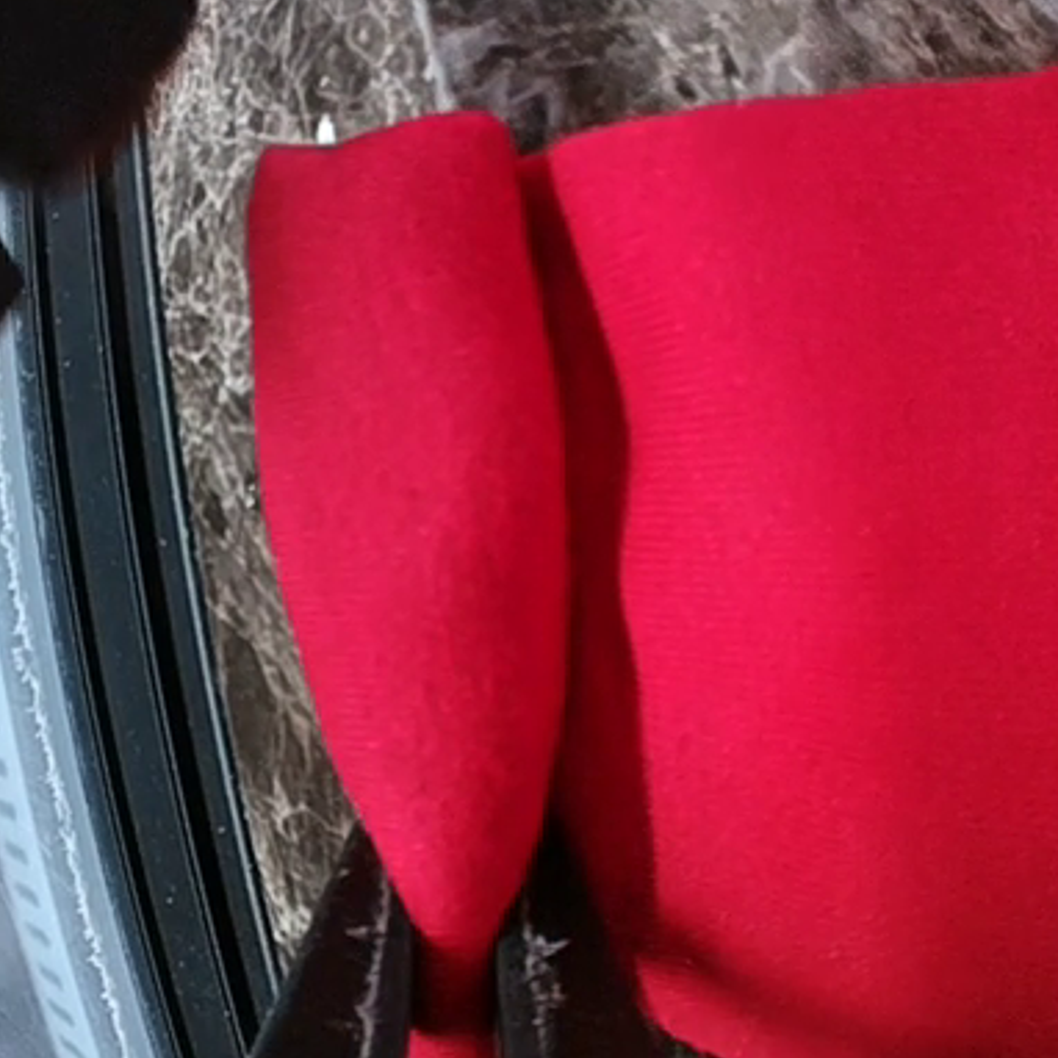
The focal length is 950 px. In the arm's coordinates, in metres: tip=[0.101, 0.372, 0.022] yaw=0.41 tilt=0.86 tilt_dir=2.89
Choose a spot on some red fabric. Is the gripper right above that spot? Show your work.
Red fabric: at (934, 405)
Going straight down, the gripper lands at: (506, 850)
Error right in the image ≈ 0.036 m
Error up in the image ≈ 0.041 m
Image right, in the arm's axes = (cos(yaw), sin(yaw)) = (cos(0.41), sin(0.41)) = (0.917, 0.399)
Image up, in the arm's axes = (-sin(yaw), cos(yaw)) = (-0.399, 0.917)
Move = error right × image right + error up × image up = 0.036 × (0.917, 0.399) + 0.041 × (-0.399, 0.917) = (0.017, 0.052) m
Goal = tip + move = (0.101, 0.372) + (0.017, 0.052) = (0.118, 0.424) m
Length of the move = √(0.017² + 0.052²) = 0.055 m
Lined up (within 0.02 m)? 0.055 ≥ 0.02, so no
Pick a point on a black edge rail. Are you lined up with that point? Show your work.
Black edge rail: at (109, 483)
Going straight down, the gripper lands at: (506, 850)
Error right in the image ≈ -0.091 m
Error up in the image ≈ 0.030 m
Image right, in the arm's axes = (cos(yaw), sin(yaw)) = (cos(0.41), sin(0.41)) = (0.917, 0.399)
Image up, in the arm's axes = (-sin(yaw), cos(yaw)) = (-0.399, 0.917)
Move = error right × image right + error up × image up = -0.091 × (0.917, 0.399) + 0.030 × (-0.399, 0.917) = (-0.095, -0.009) m
Goal = tip + move = (0.101, 0.372) + (-0.095, -0.009) = (0.006, 0.363) m
Length of the move = √((-0.095)² + (-0.009)²) = 0.095 m
Lined up (within 0.02 m)? 0.095 ≥ 0.02, so no
